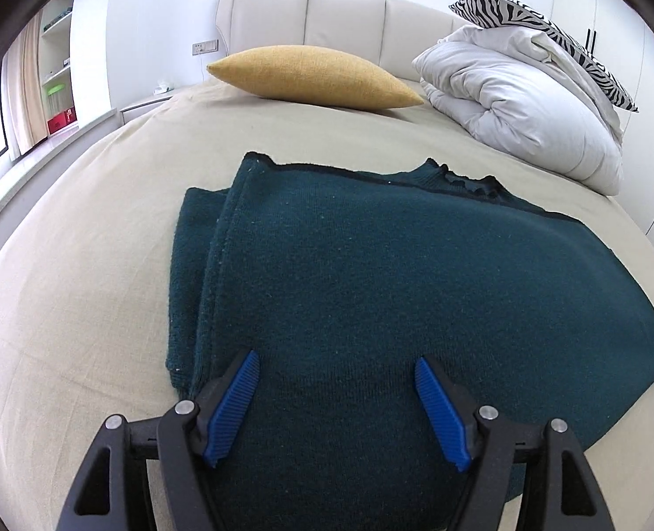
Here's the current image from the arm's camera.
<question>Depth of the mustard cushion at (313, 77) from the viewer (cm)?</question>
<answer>I'd say 41.2 cm.</answer>
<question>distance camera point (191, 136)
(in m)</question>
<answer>About 0.299 m from the camera.</answer>
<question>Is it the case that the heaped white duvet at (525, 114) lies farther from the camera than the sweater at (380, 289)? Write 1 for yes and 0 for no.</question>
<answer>1</answer>
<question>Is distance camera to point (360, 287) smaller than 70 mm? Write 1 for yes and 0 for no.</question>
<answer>0</answer>
